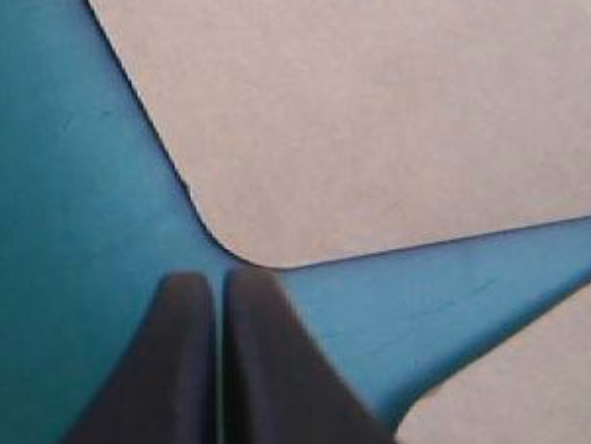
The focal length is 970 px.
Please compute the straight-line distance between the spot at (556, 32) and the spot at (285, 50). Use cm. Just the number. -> 6.3
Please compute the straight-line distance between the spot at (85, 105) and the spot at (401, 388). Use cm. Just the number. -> 9.1
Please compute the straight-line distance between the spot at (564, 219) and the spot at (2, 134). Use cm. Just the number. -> 12.5
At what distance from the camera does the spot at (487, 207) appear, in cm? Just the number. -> 22.1
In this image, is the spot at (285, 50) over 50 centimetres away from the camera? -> no
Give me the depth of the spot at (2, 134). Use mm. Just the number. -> 211
